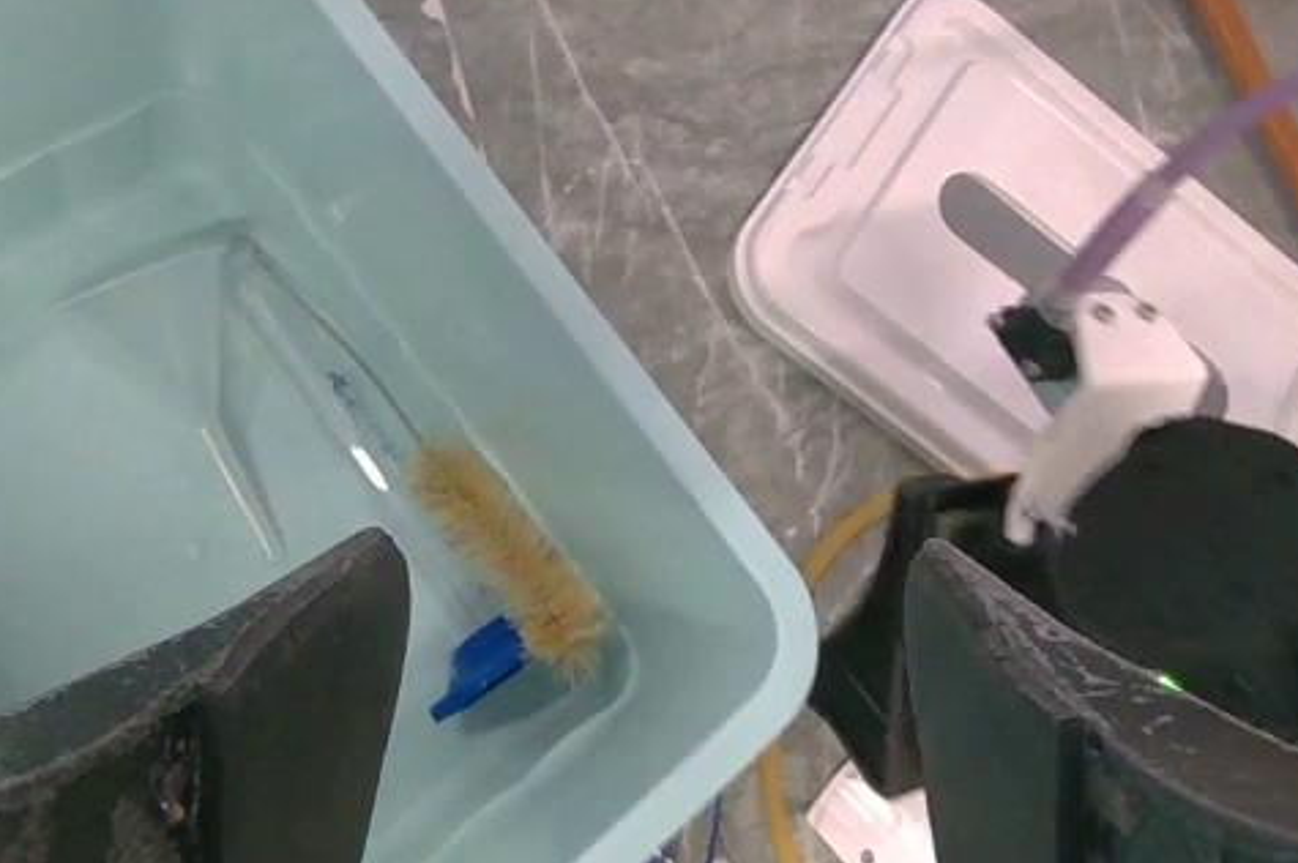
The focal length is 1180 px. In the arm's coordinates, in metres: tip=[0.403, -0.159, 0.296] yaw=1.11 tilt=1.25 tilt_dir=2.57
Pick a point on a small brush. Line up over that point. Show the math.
Small brush: at (547, 626)
Where the gripper would land: (406, 724)
Error right in the picture ≈ 0.034 m
Error up in the picture ≈ 0.027 m
Picture right, in the arm's axes = (cos(yaw), sin(yaw)) = (cos(1.11), sin(1.11)) = (0.445, 0.896)
Picture up, in the arm's axes = (-sin(yaw), cos(yaw)) = (-0.896, 0.445)
Move = error right · picture right + error up · picture up = 0.034 · (0.445, 0.896) + 0.027 · (-0.896, 0.445) = (-0.009, 0.042) m
New position = tip + move = (0.403, -0.159) + (-0.009, 0.042) = (0.394, -0.117) m
Length of the move = √((-0.009)² + 0.042²) = 0.043 m
Lined up before the move (within 0.02 m)? 0.043 ≥ 0.02, so no
